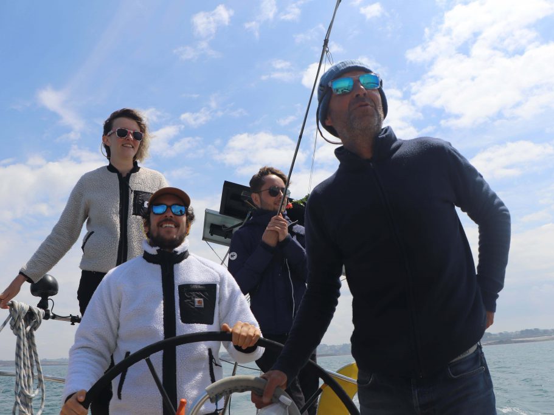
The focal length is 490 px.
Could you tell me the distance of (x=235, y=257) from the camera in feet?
10.4

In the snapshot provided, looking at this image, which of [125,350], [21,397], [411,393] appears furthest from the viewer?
[21,397]

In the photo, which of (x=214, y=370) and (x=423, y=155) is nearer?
(x=423, y=155)

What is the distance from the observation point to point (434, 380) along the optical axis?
54.5 inches

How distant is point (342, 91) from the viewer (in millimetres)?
1810

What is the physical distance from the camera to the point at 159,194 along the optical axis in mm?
2138

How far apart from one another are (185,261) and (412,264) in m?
1.01

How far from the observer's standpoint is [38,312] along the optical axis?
9.43 feet

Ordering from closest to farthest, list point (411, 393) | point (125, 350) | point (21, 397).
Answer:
point (411, 393) < point (125, 350) < point (21, 397)

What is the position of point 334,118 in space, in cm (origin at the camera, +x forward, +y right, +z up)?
(186, 22, 34)

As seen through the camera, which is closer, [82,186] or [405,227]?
[405,227]

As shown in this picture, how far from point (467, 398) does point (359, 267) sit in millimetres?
476

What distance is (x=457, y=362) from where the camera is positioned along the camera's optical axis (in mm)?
1390

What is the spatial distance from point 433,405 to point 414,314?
9.8 inches

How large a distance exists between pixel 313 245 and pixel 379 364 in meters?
0.47

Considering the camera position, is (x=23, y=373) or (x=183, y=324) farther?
(x=23, y=373)

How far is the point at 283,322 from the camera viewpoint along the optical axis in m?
2.87

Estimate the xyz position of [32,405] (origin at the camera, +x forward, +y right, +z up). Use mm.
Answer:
(2757, -1380, -1119)

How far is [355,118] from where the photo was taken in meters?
1.74

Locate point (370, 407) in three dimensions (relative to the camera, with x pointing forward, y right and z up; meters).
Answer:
(1.53, 0.29, -0.62)

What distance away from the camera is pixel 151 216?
7.02ft

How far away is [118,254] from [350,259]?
1404 millimetres

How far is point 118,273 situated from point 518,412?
42.3ft
